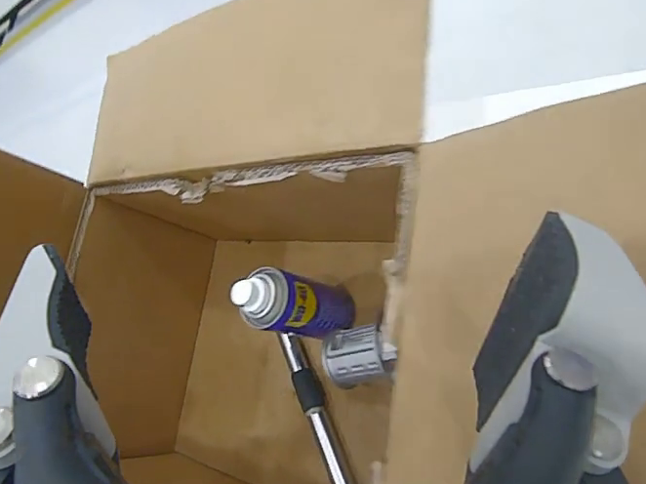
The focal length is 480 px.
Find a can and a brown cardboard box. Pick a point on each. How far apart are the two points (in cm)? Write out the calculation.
Can: pixel (272, 300), depth: about 32.0 cm
Brown cardboard box: pixel (263, 132), depth: about 29.2 cm
Gap across the image: about 10.9 cm
Depth gap = 32.0 - 29.2 = 2.8 cm
Distance = sqrt(gap across the image^2 + depth gap^2) = sqrt(10.9^2 + 2.8^2) = 11.3 cm
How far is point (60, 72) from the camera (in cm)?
225.8
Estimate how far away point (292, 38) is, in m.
0.296
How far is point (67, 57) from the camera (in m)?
2.267
